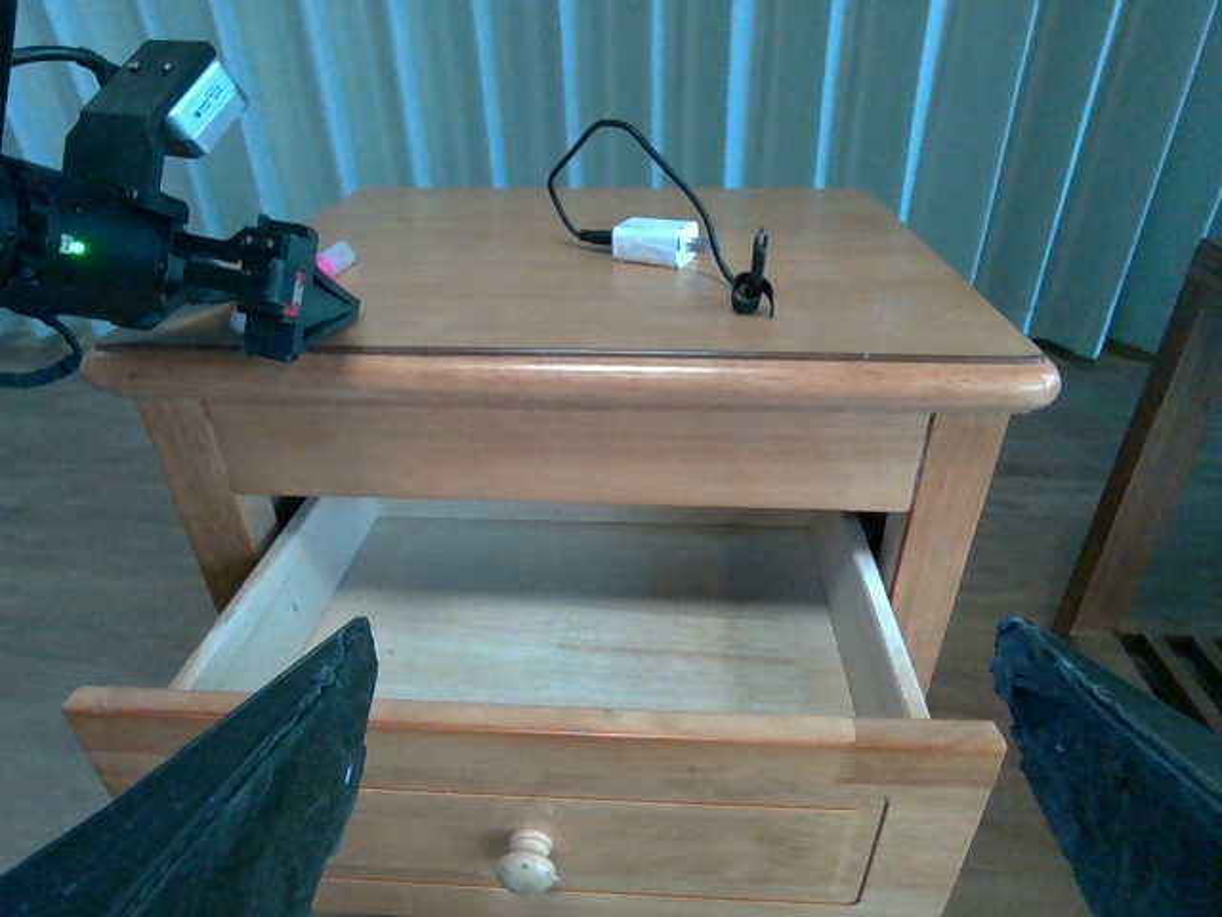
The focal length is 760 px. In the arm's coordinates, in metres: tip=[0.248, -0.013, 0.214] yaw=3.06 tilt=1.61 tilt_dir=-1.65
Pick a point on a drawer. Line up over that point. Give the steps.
Drawer: pixel (499, 734)
Spot straight below the gripper: below the picture
Error right in the picture: about -0.057 m
Error up in the picture: about 0.130 m
Picture right, in the arm's axes = (cos(yaw), sin(yaw)) = (cos(3.06), sin(3.06)) = (-0.997, 0.082)
Picture up, in the arm's axes = (-sin(yaw), cos(yaw)) = (-0.082, -0.997)
Move = error right * picture right + error up * picture up = -0.057 * (-0.997, 0.082) + 0.130 * (-0.082, -0.997) = (0.046, -0.134) m
New position = tip + move = (0.248, -0.013) + (0.046, -0.134) = (0.294, -0.147) m
Distance to move = sqrt(0.046^2 + (-0.134)^2) = 0.142 m
Already lined up (within 0.02 m)? 0.142 >= 0.02, so no
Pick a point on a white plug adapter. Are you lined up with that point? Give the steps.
White plug adapter: pixel (653, 241)
Spot straight below the gripper: below the picture
Error right in the picture: about 0.016 m
Error up in the picture: about 0.408 m
Picture right, in the arm's axes = (cos(yaw), sin(yaw)) = (cos(3.06), sin(3.06)) = (-0.997, 0.082)
Picture up, in the arm's axes = (-sin(yaw), cos(yaw)) = (-0.082, -0.997)
Move = error right * picture right + error up * picture up = 0.016 * (-0.997, 0.082) + 0.408 * (-0.082, -0.997) = (-0.049, -0.405) m
New position = tip + move = (0.248, -0.013) + (-0.049, -0.405) = (0.199, -0.418) m
Distance to move = sqrt((-0.049)^2 + (-0.405)^2) = 0.408 m
Lined up (within 0.02 m)? 0.408 >= 0.02, so no
